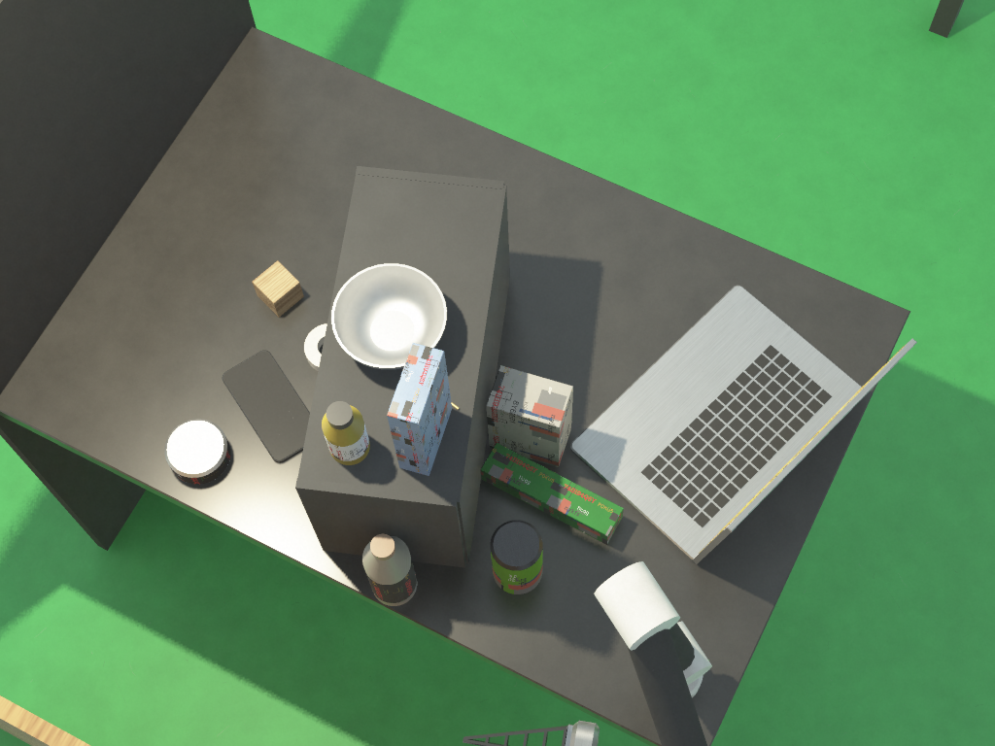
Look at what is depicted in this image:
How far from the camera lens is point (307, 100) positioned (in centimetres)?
239.1

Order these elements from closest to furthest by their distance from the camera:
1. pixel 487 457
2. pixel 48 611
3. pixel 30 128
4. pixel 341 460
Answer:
pixel 341 460 < pixel 30 128 < pixel 487 457 < pixel 48 611

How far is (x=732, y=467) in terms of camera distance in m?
2.131

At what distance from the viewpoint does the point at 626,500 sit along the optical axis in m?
2.124

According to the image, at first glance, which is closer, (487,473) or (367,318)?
(367,318)

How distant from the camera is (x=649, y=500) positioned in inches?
83.32

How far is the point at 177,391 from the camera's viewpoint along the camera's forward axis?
2.209m

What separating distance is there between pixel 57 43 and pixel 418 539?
76.6cm

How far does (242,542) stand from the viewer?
2.820 meters

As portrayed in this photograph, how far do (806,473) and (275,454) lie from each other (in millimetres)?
719

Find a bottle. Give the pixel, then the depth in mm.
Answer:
(345, 433), 1809 mm

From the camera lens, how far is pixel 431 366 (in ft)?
5.729

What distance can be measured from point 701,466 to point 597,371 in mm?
200

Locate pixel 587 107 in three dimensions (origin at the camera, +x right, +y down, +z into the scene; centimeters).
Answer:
(17.9, -52.9, 315.6)

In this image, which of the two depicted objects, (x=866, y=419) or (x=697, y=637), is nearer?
(x=697, y=637)

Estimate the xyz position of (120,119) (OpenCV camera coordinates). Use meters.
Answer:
(-0.523, -0.351, 2.198)

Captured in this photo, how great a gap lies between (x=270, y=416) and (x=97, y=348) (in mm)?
275

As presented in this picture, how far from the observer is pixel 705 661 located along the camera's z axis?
1.910 meters

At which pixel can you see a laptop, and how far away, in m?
[719, 422], 2.157 m
